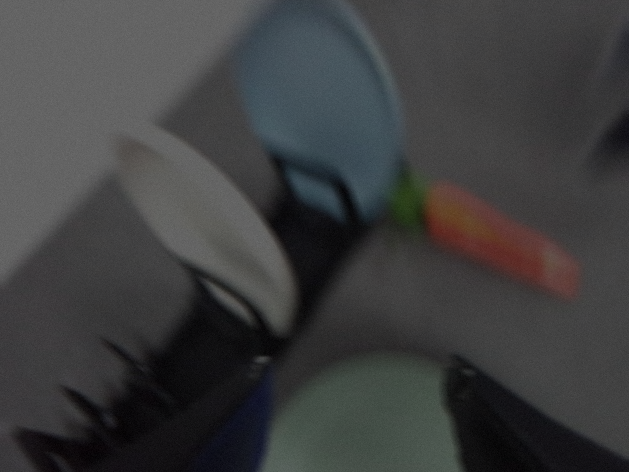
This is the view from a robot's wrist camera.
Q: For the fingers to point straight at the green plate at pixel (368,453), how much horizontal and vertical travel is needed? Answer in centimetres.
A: Right by 0.6 cm / down by 21.4 cm
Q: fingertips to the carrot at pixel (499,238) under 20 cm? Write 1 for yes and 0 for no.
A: 0
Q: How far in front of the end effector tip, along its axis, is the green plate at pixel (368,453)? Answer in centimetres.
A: 22.7 cm
